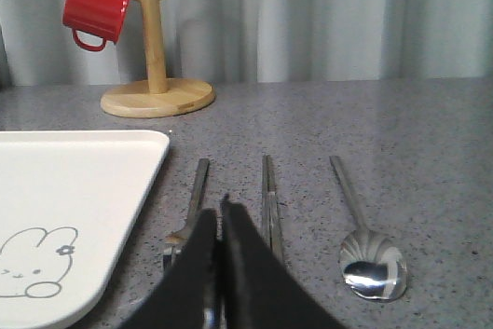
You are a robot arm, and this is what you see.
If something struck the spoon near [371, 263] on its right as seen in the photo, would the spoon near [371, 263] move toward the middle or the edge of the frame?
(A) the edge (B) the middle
(B) the middle
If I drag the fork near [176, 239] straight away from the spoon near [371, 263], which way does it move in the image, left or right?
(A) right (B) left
(B) left
